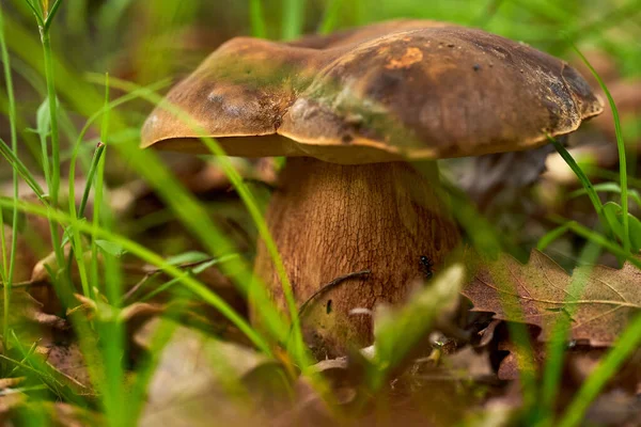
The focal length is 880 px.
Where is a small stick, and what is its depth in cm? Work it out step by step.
Location: (331, 287)
Edge pixels: (298, 309), (370, 270)
Apparent size = √((370 - 298)² + (309 - 270)²) = 82 px
Real size ≈ 2.3 cm
Distance = focal length × real size / apparent size = 880 × 2.3 / 82 = 24.7 cm
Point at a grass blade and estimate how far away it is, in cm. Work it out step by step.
Location: (621, 155)
Edge pixels: (574, 46), (629, 249)
Apparent size = √((629 - 574)² + (249 - 46)²) = 210 px
Real size ≈ 5.5 cm
Distance = focal length × real size / apparent size = 880 × 5.5 / 210 = 23.0 cm
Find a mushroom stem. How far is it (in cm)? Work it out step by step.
Location: (353, 242)
Edge pixels: (254, 317), (430, 163)
Apparent size = √((430 - 254)² + (317 - 163)²) = 234 px
Real size ≈ 6.8 cm
Distance = focal length × real size / apparent size = 880 × 6.8 / 234 = 25.6 cm
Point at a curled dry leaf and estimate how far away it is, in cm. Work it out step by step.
Location: (557, 298)
Edge pixels: (467, 287), (640, 306)
Apparent size = √((640 - 467)² + (306 - 287)²) = 174 px
Real size ≈ 4.3 cm
Distance = focal length × real size / apparent size = 880 × 4.3 / 174 = 21.7 cm
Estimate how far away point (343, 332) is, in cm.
24.9
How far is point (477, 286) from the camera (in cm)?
22.8
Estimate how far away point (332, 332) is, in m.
0.250
